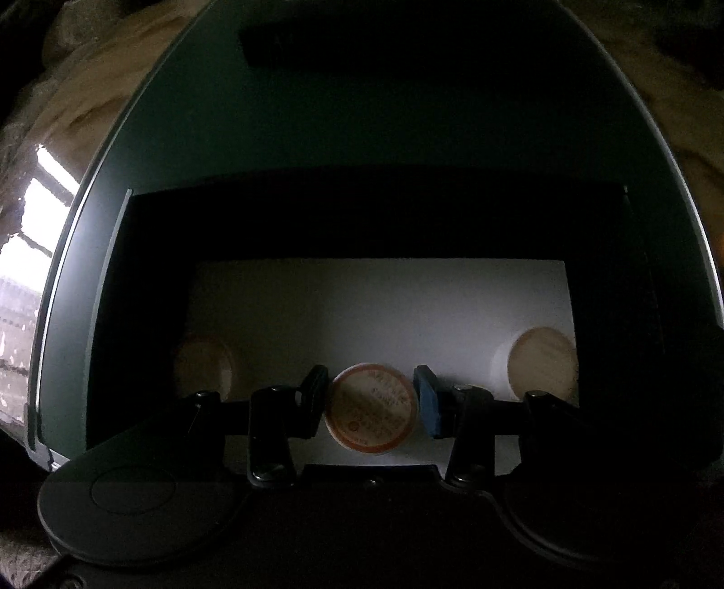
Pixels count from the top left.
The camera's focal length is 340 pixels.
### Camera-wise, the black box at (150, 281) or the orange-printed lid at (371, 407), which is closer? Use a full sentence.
Depth-wise, of the black box at (150, 281) and the orange-printed lid at (371, 407), the nearer is the orange-printed lid.

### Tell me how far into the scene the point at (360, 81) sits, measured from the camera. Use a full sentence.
Judging by eye, the point at (360, 81) is 237 millimetres from the camera.

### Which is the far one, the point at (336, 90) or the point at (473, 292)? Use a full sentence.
Looking at the point at (336, 90) and the point at (473, 292), the one further back is the point at (336, 90).

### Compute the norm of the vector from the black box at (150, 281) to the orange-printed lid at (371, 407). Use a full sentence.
The black box at (150, 281) and the orange-printed lid at (371, 407) sit about 131 millimetres from each other.

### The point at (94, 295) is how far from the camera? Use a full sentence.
Judging by eye, the point at (94, 295) is 186 millimetres from the camera.

